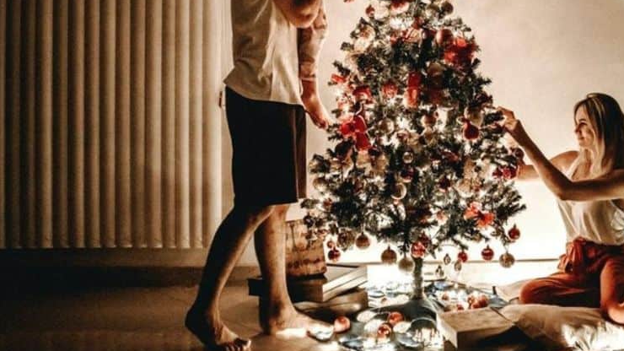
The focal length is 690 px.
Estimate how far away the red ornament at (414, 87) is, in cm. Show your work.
Endpoints: (416, 71), (410, 107)
True size ≈ 13.2 cm
Size in pixels = √((416 - 410)² + (107 - 71)²) = 36 px
Distance from the camera = focal length × true size / size in pixels = 690 × 13.2 / 36 = 253.0 cm
